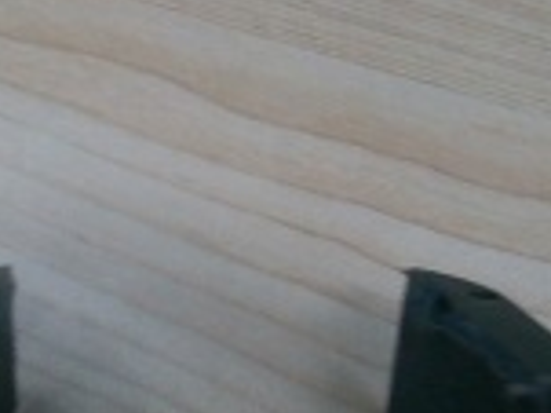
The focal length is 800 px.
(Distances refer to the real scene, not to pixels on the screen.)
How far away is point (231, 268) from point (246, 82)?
0.130ft

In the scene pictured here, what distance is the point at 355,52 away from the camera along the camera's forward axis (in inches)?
6.09

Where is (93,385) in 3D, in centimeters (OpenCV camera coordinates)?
(-2.6, 2.5, 10.8)

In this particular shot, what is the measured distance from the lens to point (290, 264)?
0.125 meters

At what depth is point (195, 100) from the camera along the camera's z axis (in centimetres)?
14.2

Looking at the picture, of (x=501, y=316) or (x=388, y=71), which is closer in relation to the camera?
(x=501, y=316)

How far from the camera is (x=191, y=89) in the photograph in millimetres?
144

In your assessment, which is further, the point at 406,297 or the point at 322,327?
the point at 322,327

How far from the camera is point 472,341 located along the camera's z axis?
82mm

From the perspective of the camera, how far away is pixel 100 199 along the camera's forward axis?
0.417ft

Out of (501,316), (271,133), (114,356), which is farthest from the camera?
(271,133)

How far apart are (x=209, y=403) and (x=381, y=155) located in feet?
0.178

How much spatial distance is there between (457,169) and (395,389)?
0.052 meters

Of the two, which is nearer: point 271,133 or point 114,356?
point 114,356

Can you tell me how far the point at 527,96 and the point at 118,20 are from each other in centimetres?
7.5

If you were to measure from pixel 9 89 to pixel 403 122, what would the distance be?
0.069 meters

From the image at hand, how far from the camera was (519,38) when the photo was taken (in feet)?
0.532

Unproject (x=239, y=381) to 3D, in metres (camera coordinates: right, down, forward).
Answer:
(-0.005, 0.025, 0.112)

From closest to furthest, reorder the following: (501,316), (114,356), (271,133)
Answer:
1. (501,316)
2. (114,356)
3. (271,133)

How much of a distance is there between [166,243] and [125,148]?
0.80 inches

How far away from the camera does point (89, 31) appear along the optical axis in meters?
0.150

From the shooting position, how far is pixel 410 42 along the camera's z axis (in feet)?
0.519

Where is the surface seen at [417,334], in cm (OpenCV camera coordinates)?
(1.5, 1.4, 9.0)
